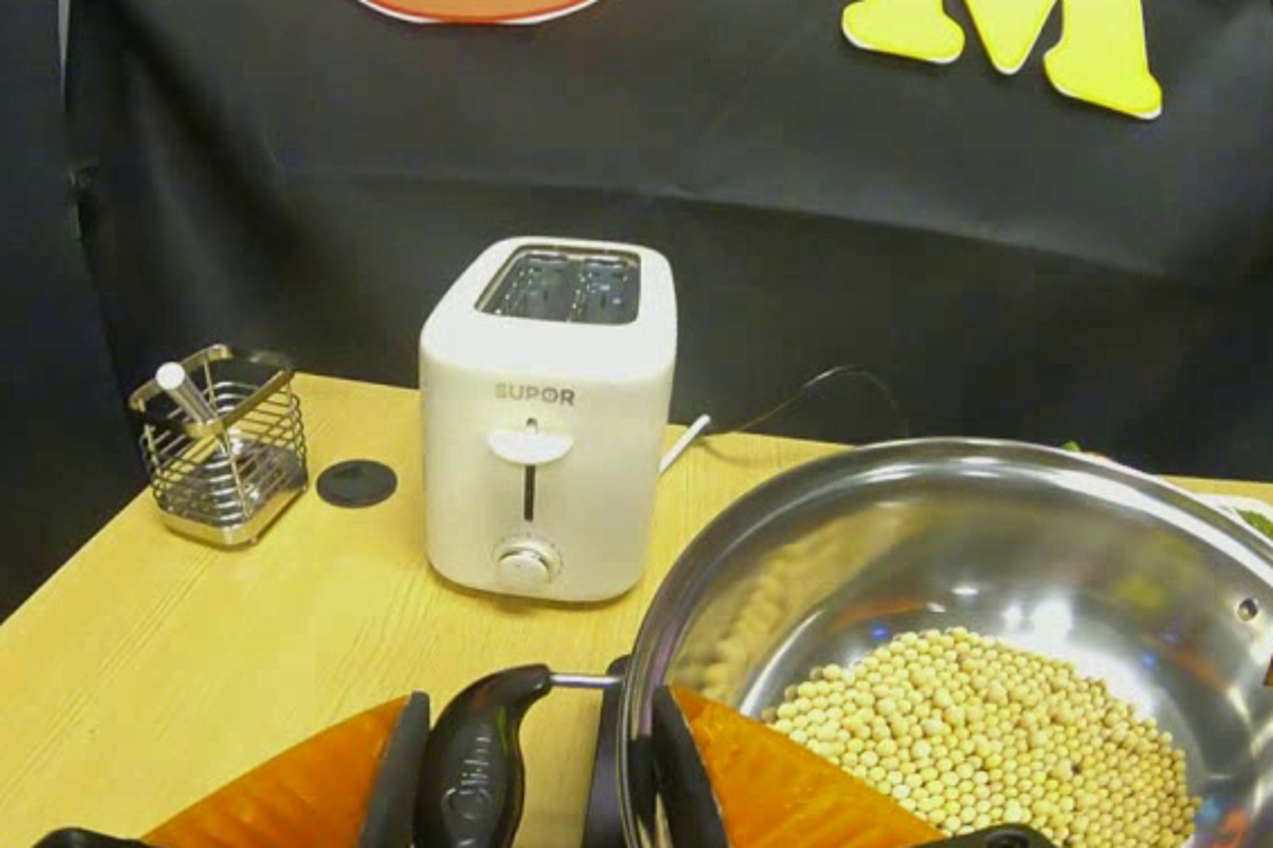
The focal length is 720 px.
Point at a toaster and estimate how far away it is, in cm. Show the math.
Pixel: (549, 417)
Edges: (422, 408), (666, 430)
Size in pixels = √((666 − 422)² + (430 − 408)²) = 245 px
Physical size ≈ 11.5 cm
Depth = focal length × physical size / size in pixels = 720 × 11.5 / 245 = 33.8 cm
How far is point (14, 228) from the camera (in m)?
0.521
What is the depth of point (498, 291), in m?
0.383
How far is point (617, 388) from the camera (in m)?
0.314
